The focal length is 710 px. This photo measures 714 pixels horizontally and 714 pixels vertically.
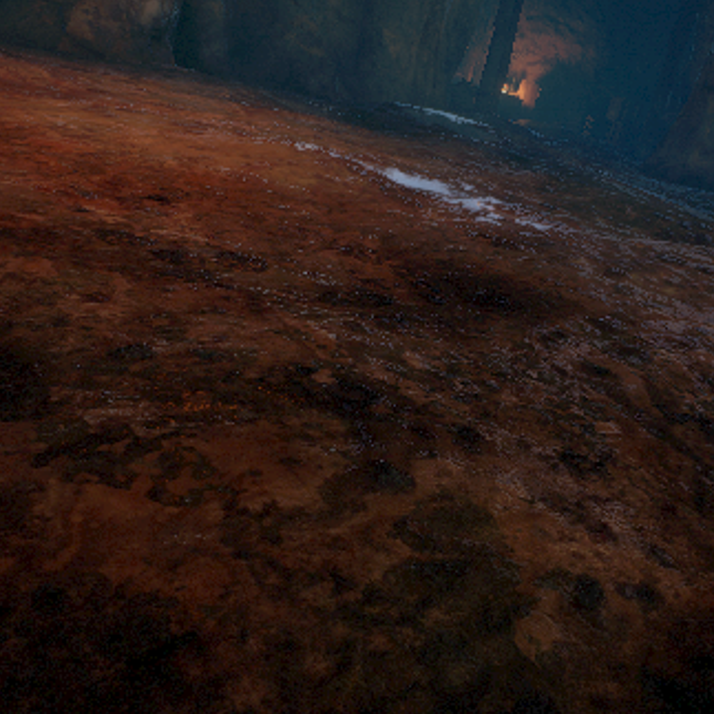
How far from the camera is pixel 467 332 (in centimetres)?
259

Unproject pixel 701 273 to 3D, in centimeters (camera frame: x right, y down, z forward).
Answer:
(208, -50, 397)

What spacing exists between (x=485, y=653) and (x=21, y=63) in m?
6.57

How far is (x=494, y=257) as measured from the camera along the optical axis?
346cm

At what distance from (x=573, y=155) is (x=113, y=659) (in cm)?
1210

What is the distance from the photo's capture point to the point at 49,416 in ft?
5.21

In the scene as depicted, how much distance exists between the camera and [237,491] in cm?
140

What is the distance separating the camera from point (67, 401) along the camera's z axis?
1656mm

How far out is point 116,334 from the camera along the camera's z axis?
2.04 metres

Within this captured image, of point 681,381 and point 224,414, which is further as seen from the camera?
point 681,381

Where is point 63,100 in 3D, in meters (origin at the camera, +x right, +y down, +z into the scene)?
(-1.96, -1.76, 5.26)

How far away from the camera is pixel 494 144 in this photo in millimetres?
9866

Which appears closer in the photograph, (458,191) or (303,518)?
(303,518)

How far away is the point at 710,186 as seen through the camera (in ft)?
36.6

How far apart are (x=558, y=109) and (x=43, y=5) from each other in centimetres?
1611

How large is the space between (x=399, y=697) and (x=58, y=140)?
12.4 ft

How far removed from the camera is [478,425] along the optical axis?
72.9 inches

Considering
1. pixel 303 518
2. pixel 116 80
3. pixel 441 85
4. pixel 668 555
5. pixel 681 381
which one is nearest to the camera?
pixel 303 518

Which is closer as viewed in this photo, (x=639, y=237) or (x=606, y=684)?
(x=606, y=684)

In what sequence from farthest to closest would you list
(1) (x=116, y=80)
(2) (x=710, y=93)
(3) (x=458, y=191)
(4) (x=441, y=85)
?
(4) (x=441, y=85), (2) (x=710, y=93), (1) (x=116, y=80), (3) (x=458, y=191)

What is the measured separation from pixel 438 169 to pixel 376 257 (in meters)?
3.17

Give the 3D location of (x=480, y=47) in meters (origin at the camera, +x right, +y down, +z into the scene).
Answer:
(3.76, -9.15, 20.61)

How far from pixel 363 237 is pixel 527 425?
1739mm
